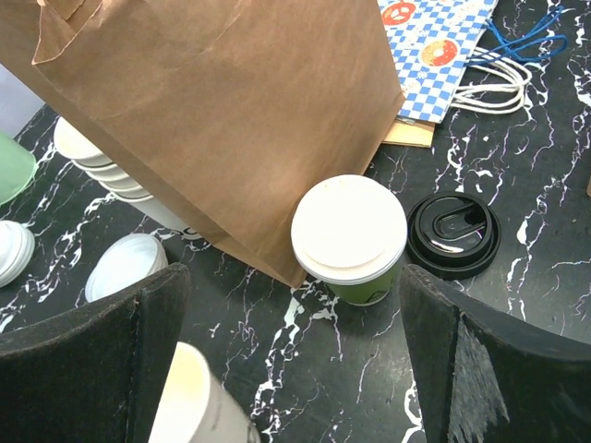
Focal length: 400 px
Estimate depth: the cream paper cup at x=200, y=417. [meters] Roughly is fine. The camera is 0.26 m from the cream paper cup at x=200, y=417.
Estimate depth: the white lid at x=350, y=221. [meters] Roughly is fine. The white lid at x=350, y=221 sits about 0.30 m away.
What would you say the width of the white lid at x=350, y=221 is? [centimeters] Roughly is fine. Roughly 9 cm.
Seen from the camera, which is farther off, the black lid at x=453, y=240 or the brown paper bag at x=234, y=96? Looks like the black lid.
